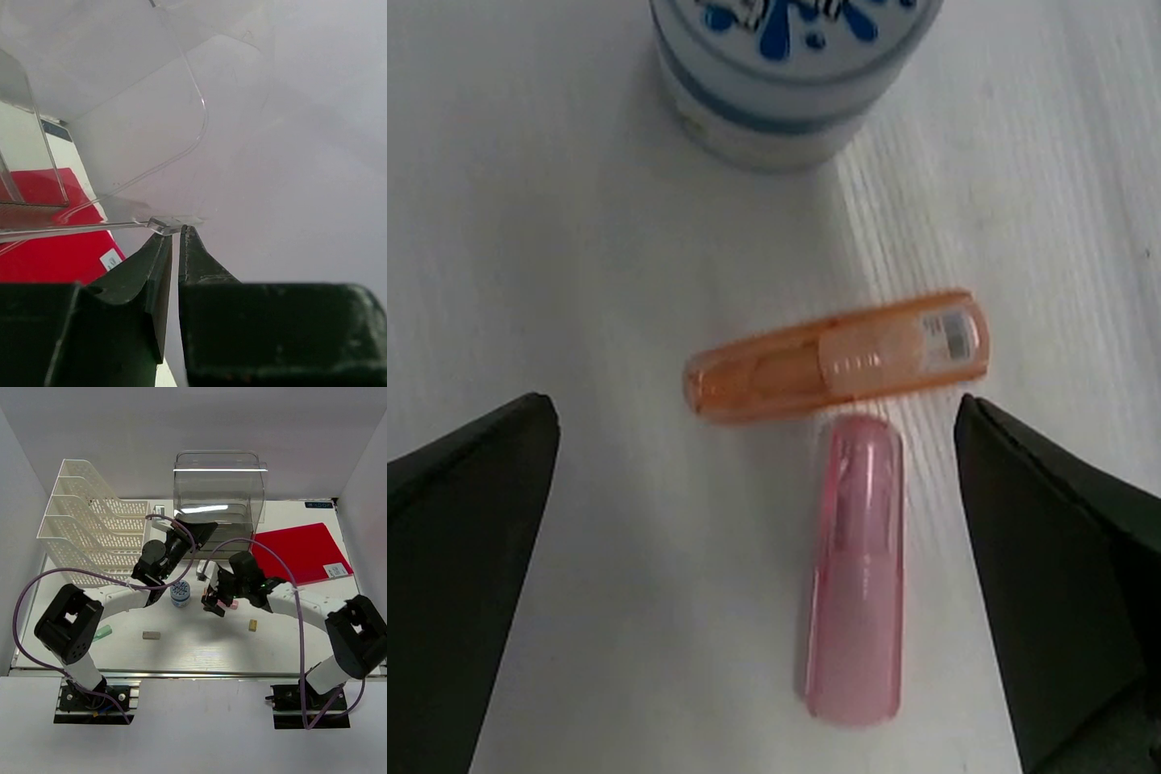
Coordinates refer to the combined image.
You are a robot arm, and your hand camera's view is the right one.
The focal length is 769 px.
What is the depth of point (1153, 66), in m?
0.24
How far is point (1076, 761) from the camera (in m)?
0.09
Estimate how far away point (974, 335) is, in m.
0.22
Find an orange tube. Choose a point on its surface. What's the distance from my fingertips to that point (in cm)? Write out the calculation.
Where the fingertips would meet: pixel (754, 415), depth ≈ 14.9 cm
Orange tube: pixel (835, 358), depth ≈ 21.2 cm
Ahead = object depth - fingertip depth = 21.2 - 14.9 = 6.3 cm
Right of the fingertips ≈ 2.0 cm
Down from the fingertips ≈ -0.9 cm
Straight-line distance = sqrt(ahead^2 + right^2 + down^2) = sqrt(6.3^2 + 2.0^2 + (-0.9)^2) = 6.7 cm
